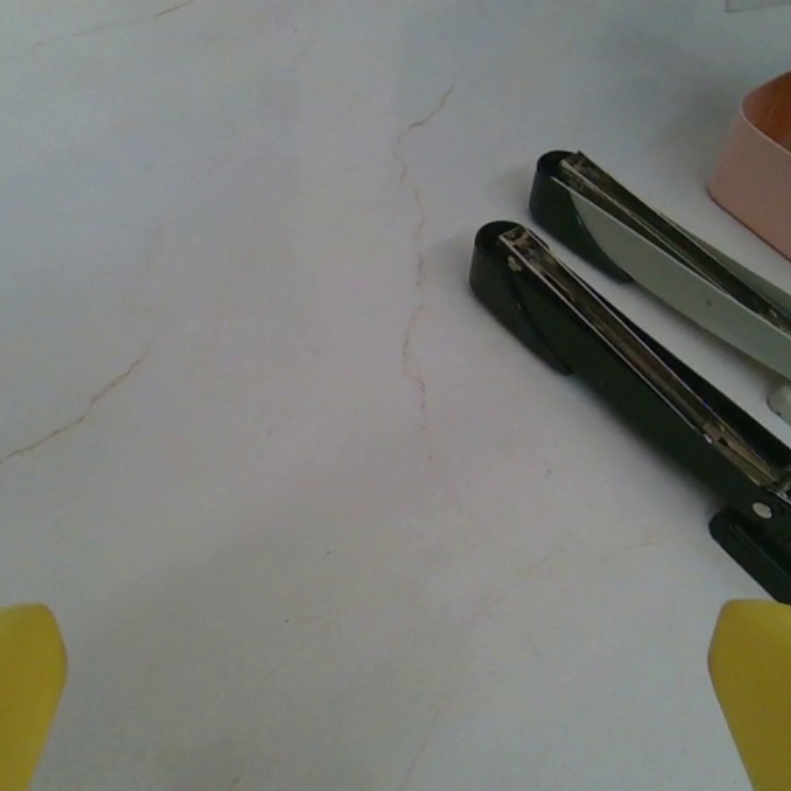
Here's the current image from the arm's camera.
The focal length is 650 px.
Prompt: How far in front of the end effector tip, along its axis, is the dark bar at pixel <638, 388>?
[A] 0.033 meters
[B] 0.138 meters
[C] 0.068 meters
[D] 0.283 meters
Response: [B]

Prompt: My fingers vs the dark bar at pixel <638, 388>: how far apart, left to right?
[A] left: 0.091 meters
[B] right: 0.091 meters
Response: [B]

